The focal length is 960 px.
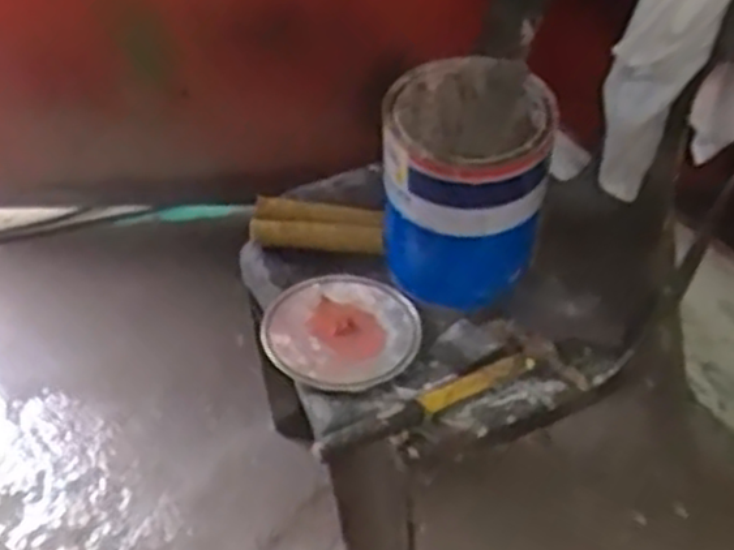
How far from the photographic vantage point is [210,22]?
4.787 ft

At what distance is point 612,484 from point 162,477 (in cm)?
62.7

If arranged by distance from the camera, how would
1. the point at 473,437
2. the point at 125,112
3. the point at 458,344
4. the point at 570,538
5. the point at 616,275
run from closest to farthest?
the point at 473,437
the point at 458,344
the point at 616,275
the point at 570,538
the point at 125,112

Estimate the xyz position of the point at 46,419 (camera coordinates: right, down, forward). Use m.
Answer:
(-0.473, 0.213, 1.424)

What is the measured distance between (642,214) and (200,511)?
2.339 feet

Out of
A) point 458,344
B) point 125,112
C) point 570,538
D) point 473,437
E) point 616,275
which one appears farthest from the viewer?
point 125,112

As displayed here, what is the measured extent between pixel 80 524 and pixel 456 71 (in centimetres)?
80.0

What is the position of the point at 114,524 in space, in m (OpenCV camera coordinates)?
(-0.340, 0.336, 1.296)

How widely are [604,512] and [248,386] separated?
1.785 ft

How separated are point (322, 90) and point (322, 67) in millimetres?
35

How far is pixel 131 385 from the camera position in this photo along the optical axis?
1473 mm

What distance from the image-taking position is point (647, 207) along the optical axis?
1.06 metres

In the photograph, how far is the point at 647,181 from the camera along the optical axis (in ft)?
3.47

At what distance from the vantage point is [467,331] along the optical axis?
3.247ft

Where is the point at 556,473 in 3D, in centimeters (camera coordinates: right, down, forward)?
(25.5, 26.8, 130.2)

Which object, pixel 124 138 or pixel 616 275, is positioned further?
pixel 124 138

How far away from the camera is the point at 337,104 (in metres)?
1.47

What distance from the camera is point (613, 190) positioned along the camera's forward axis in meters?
1.11

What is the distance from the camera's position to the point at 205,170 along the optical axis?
146.7cm

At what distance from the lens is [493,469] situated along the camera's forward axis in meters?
1.31

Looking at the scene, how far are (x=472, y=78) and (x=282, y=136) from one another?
510 millimetres

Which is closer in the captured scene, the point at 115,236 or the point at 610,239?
the point at 610,239

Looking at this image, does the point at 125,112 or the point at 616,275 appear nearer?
the point at 616,275
